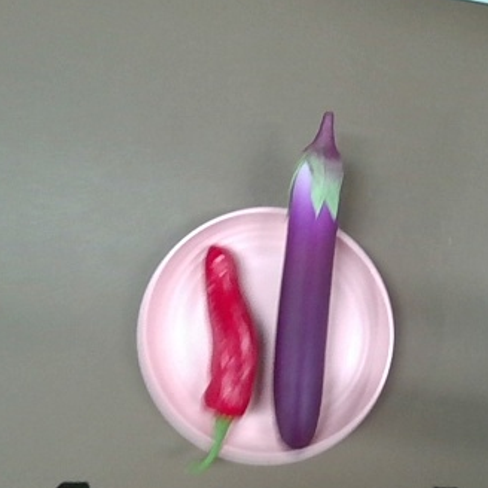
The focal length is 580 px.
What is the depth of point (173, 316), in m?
0.463
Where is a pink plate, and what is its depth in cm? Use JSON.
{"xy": [360, 335], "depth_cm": 46.3}
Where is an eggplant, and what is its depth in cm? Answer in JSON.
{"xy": [310, 305], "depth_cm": 41.8}
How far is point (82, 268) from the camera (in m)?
0.474
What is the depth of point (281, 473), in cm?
48.2
